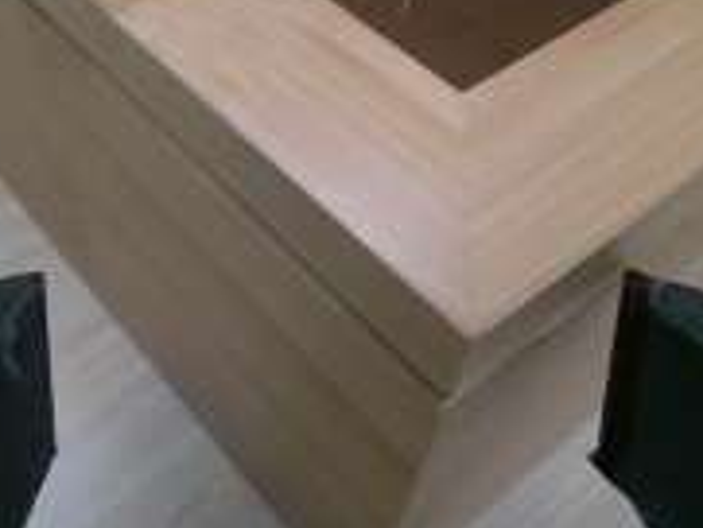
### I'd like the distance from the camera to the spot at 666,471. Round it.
3 inches

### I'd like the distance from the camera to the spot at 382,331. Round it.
4 inches

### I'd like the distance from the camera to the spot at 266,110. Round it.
4 inches

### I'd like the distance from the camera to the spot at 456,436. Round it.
4 inches

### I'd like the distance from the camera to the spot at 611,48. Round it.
4 inches

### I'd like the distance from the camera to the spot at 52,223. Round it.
7 inches

